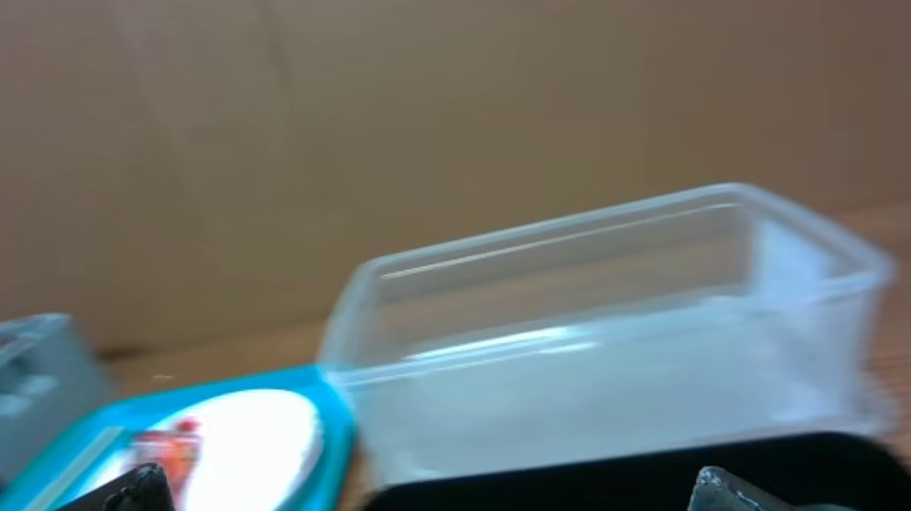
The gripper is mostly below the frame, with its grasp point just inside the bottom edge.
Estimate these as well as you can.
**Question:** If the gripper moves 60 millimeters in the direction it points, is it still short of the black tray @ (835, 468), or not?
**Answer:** yes

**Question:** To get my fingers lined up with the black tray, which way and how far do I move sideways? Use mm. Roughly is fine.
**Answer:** 200 millimeters right

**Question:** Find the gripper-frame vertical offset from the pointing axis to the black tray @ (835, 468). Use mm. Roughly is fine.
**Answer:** 115 millimeters down

